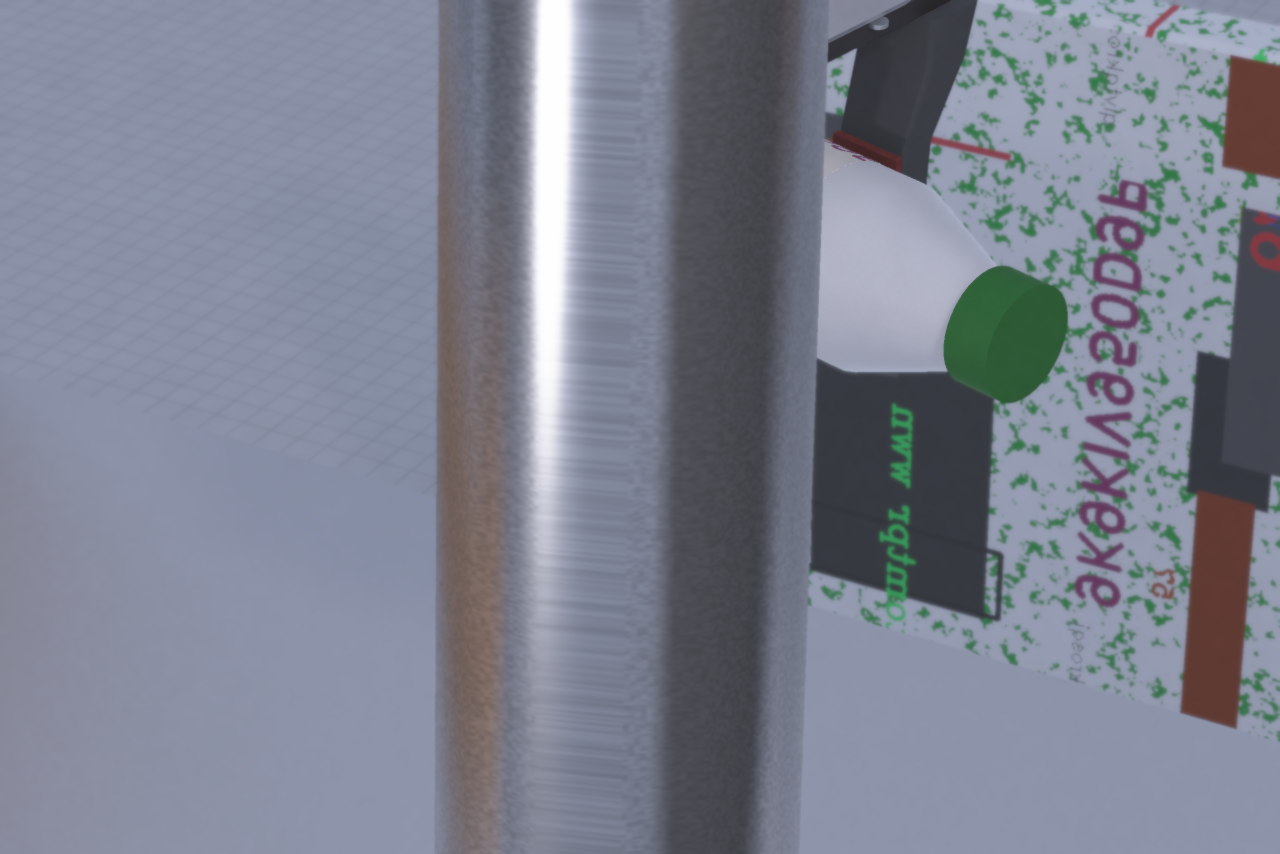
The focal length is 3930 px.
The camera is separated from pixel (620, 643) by 586 millimetres.
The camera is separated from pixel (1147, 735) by 1189 millimetres.
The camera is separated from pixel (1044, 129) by 2191 millimetres.
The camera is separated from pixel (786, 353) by 585 millimetres.
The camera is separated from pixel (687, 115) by 563 millimetres.
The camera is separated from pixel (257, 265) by 3466 millimetres.
